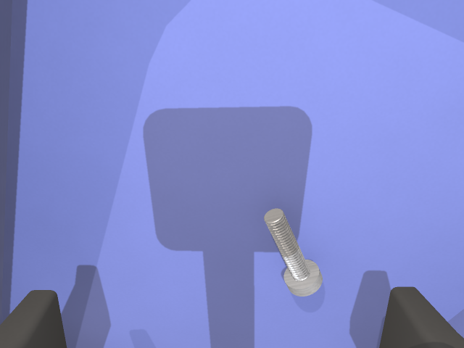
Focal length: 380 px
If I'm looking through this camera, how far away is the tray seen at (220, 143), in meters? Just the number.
0.10

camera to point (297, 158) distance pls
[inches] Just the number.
4

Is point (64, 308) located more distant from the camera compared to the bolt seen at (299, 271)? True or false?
true

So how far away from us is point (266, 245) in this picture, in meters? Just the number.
0.12

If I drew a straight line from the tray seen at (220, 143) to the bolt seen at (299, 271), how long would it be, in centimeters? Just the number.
5

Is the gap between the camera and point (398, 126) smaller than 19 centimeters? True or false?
true

